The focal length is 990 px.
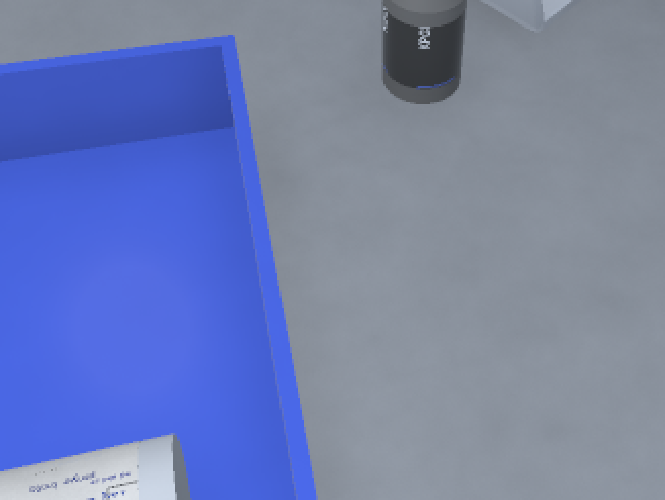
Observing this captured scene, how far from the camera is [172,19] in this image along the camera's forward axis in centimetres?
73.1

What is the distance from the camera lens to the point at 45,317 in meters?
0.583

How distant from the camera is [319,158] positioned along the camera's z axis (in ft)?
2.125

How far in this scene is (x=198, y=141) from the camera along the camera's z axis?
65.6 centimetres
